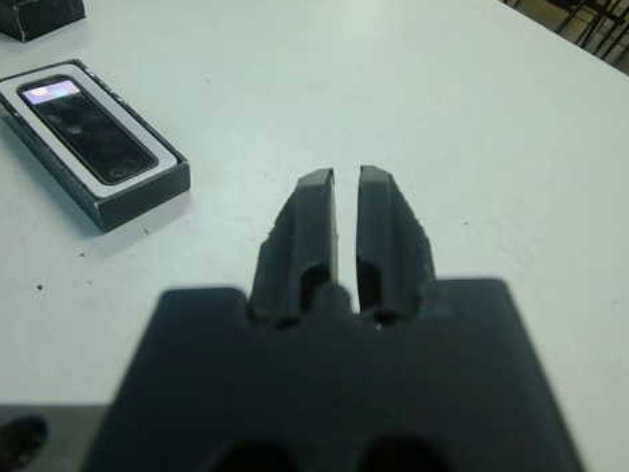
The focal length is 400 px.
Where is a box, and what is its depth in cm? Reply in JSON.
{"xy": [102, 192], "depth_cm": 18.1}
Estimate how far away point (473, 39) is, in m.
0.448
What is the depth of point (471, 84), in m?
0.382
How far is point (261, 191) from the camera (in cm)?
23.5
